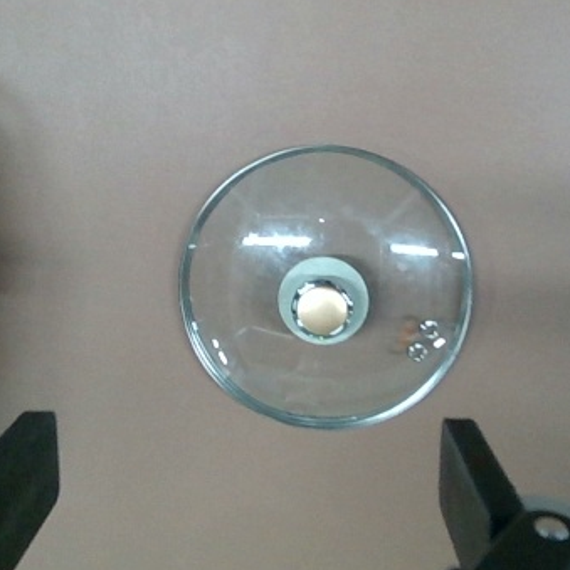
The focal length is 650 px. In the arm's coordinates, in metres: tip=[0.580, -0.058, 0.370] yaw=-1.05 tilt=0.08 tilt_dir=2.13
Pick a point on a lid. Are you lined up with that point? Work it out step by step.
Lid: pixel (328, 268)
Where the gripper would land: (318, 240)
Offset right in the picture: about 0.010 m
Offset up in the picture: about -0.017 m
Picture right, in the arm's axes = (cos(yaw), sin(yaw)) = (cos(-1.05), sin(-1.05)) = (0.498, -0.867)
Picture up, in the arm's axes = (-sin(yaw), cos(yaw)) = (0.867, 0.498)
Move = offset right * picture right + offset up * picture up = 0.010 * (0.498, -0.867) + (-0.017) * (0.867, 0.498) = (-0.010, -0.017) m
Goal = tip + move = (0.580, -0.058) + (-0.010, -0.017) = (0.570, -0.075) m
Distance to move = sqrt((-0.010)^2 + (-0.017)^2) = 0.01972 m
Lined up (within 0.02 m)? 0.01972 < 0.02, so yes
